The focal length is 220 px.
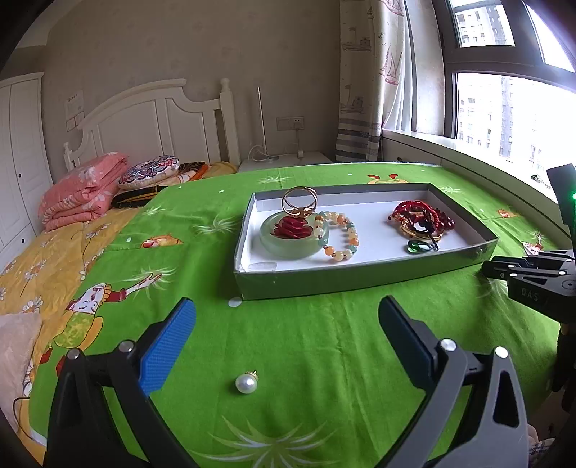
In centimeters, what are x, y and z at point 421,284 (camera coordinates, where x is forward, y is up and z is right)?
(18.3, -4.5, 12.9)

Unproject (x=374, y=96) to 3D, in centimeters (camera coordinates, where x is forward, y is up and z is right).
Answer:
(76.9, 61.1, 37.7)

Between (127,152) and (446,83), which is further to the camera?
(127,152)

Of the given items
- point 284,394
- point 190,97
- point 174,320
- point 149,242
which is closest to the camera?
point 174,320

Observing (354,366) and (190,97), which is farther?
(190,97)

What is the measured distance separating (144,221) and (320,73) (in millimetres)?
1347

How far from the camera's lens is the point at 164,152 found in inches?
49.73

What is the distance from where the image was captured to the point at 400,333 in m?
0.080

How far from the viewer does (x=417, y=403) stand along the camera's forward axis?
0.094 m

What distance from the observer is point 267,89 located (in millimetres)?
1154

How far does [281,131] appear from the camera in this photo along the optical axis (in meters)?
1.308

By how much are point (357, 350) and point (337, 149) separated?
1.174 meters

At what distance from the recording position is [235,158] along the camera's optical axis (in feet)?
4.407

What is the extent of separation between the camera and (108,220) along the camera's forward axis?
818 mm

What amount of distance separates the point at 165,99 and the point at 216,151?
20.95 inches

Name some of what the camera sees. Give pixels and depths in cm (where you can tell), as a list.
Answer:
- grey tray (360, 284): 18.4 cm
- yellow sheet (40, 244)

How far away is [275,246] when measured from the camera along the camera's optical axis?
0.743ft

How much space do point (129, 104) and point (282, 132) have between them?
111.5 centimetres
